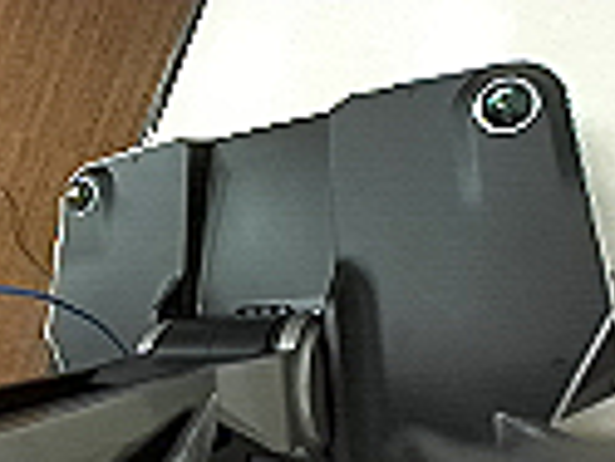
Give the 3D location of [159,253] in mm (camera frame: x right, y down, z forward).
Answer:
(-185, 28, 550)

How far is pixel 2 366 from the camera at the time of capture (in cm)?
101.7

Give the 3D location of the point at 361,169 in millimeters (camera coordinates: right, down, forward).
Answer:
(55, -63, 458)

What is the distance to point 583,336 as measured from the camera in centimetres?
36.8

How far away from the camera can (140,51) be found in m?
0.975

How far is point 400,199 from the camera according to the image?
0.439 m

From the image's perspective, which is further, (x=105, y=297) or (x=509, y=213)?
(x=105, y=297)

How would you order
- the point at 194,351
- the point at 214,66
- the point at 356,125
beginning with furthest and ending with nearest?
the point at 214,66
the point at 356,125
the point at 194,351

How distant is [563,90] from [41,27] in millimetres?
1192

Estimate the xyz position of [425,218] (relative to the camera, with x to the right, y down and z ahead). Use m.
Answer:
(0.112, -0.012, 0.427)

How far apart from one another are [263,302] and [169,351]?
16.4cm

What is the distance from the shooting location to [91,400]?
18.6 cm

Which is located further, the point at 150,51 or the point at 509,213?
the point at 150,51

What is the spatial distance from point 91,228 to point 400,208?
1.378ft

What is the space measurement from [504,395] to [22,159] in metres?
1.142

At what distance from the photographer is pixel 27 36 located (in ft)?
3.632

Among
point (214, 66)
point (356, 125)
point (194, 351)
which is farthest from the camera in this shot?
point (214, 66)

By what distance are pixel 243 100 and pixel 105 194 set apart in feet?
1.200

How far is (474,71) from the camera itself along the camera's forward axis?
44.0cm

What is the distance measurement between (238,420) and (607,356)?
12.06 inches

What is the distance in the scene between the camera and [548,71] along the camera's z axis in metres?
0.422

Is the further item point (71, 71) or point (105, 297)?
point (71, 71)

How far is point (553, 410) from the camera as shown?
1.186 ft
